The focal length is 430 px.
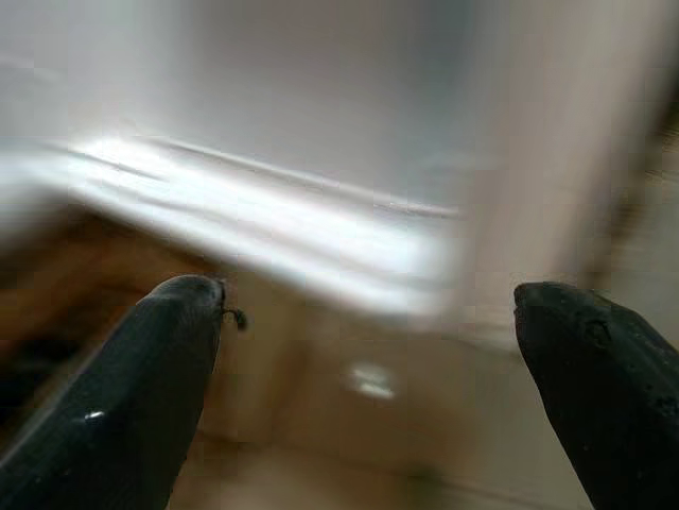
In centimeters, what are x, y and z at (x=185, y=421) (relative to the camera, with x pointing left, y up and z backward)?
(2.8, -3.1, -7.9)

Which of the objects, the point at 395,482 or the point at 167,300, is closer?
the point at 167,300

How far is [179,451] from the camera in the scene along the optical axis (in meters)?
0.077

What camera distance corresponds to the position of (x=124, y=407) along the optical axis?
0.190ft

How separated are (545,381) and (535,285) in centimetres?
2.1

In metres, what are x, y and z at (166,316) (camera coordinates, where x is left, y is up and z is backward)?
(0.029, -0.011, -0.073)

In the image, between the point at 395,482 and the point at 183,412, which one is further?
the point at 395,482

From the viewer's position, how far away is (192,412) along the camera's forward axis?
83 mm

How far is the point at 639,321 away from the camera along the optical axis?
0.071 meters

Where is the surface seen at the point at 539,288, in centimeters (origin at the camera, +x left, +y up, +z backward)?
(-4.3, -0.8, -9.3)

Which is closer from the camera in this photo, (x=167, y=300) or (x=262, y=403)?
(x=167, y=300)

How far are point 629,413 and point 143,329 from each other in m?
0.075

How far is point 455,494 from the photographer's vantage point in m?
0.832

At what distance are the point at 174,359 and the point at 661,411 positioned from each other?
0.237ft

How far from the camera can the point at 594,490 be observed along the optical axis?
0.073 metres

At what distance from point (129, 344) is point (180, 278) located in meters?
0.024

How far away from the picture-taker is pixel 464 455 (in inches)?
34.79

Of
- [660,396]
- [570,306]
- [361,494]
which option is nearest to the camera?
[660,396]

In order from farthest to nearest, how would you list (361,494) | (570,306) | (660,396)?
(361,494), (570,306), (660,396)

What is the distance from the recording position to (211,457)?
81.7cm

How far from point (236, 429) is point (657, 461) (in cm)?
88.8

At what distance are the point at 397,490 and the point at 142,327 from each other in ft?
2.951

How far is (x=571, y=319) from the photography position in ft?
0.256
